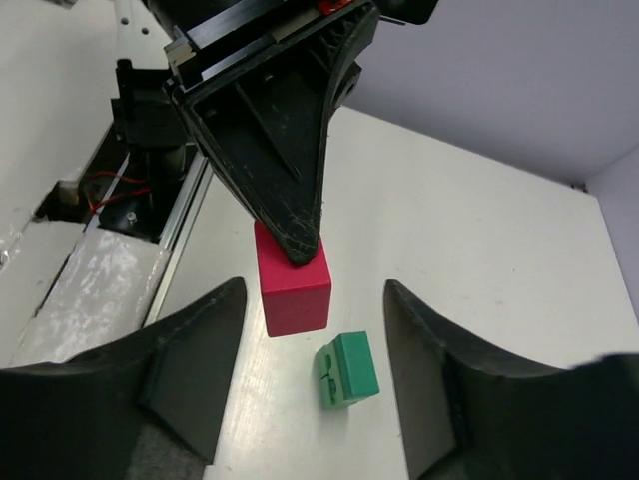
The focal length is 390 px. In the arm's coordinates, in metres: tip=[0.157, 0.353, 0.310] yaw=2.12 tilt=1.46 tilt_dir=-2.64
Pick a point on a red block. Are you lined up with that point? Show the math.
Red block: pixel (296, 292)
Going straight down, the gripper lands at: (293, 315)
Error right in the picture ≈ -0.003 m
Error up in the picture ≈ 0.005 m
Picture right, in the arm's axes = (cos(yaw), sin(yaw)) = (cos(2.12), sin(2.12)) = (-0.522, 0.853)
Picture up, in the arm's axes = (-sin(yaw), cos(yaw)) = (-0.853, -0.522)
Move = error right × picture right + error up × picture up = -0.003 × (-0.522, 0.853) + 0.005 × (-0.853, -0.522) = (-0.003, -0.005) m
New position = tip + move = (0.157, 0.353) + (-0.003, -0.005) = (0.154, 0.348) m
Length of the move = √((-0.003)² + (-0.005)²) = 0.006 m
Lined up (within 0.02 m)? 0.006 < 0.02, so yes
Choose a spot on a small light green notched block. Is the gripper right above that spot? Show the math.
Small light green notched block: pixel (344, 365)
Going straight down, the gripper lands at: (293, 315)
Error right in the picture ≈ 0.097 m
Error up in the picture ≈ 0.037 m, after correcting for the viewing angle (in raw pixels, the point is below the landing spot)
Picture right, in the arm's axes = (cos(yaw), sin(yaw)) = (cos(2.12), sin(2.12)) = (-0.522, 0.853)
Picture up, in the arm's axes = (-sin(yaw), cos(yaw)) = (-0.853, -0.522)
Move = error right × picture right + error up × picture up = 0.097 × (-0.522, 0.853) + 0.037 × (-0.853, -0.522) = (-0.082, 0.063) m
New position = tip + move = (0.157, 0.353) + (-0.082, 0.063) = (0.075, 0.416) m
Length of the move = √((-0.082)² + 0.063²) = 0.103 m
Lined up (within 0.02 m)? 0.103 ≥ 0.02, so no
